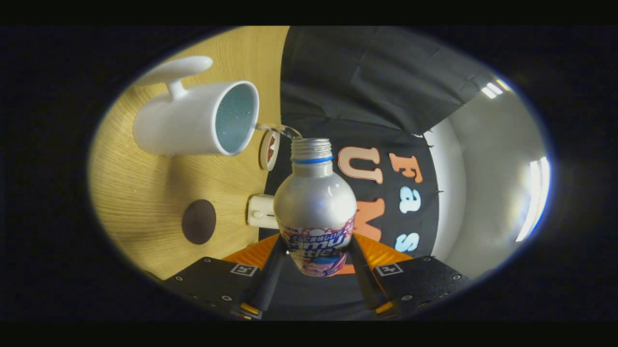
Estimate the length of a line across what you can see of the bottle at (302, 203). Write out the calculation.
True size ≈ 5.9 cm
Edge pixels: (274, 199), (354, 213)
Size in pixels = √((354 − 274)² + (213 − 199)²) = 81 px
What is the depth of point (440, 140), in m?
1.213
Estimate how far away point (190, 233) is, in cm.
17.5
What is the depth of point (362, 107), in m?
0.828
